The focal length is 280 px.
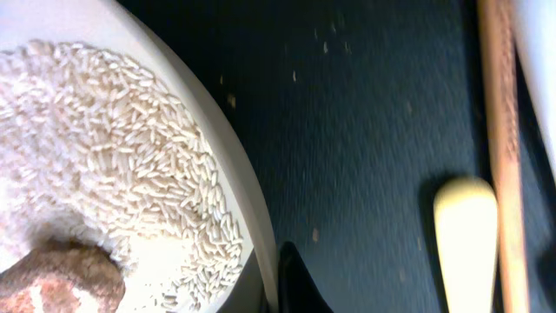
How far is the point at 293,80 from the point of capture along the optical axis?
11.0cm

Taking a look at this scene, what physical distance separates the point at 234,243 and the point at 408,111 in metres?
0.091

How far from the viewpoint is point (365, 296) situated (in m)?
0.130

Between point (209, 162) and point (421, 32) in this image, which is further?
point (209, 162)

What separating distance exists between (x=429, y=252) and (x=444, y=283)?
1.5cm

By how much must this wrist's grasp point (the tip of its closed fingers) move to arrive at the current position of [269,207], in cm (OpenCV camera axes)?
(-0.3, -1.2, 2.9)

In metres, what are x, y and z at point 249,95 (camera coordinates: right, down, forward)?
(-0.012, -0.025, 0.113)

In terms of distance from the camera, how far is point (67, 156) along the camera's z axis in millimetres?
123

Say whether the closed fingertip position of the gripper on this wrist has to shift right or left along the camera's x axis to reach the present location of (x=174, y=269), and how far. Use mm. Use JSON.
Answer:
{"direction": "left", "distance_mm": 48}

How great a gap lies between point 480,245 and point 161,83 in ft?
0.473

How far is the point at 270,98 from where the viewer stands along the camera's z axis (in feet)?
0.370

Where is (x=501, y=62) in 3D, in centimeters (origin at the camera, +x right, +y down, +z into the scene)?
(7.7, -3.3, 9.6)

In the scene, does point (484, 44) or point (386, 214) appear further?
point (386, 214)

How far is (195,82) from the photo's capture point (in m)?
0.115

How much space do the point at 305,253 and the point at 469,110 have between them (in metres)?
0.088

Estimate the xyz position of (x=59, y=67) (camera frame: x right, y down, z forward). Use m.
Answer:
(-0.091, -0.037, 0.116)

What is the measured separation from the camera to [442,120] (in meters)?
0.106

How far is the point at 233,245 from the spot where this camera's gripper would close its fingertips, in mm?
38

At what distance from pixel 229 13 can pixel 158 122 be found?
52mm

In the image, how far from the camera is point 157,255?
0.428ft

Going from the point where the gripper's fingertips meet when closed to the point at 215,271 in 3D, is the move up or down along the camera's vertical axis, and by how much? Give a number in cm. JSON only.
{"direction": "down", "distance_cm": 1.9}

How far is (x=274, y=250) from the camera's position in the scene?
3.51 inches

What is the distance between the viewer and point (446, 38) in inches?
3.90

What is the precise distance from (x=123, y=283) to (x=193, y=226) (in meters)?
0.048
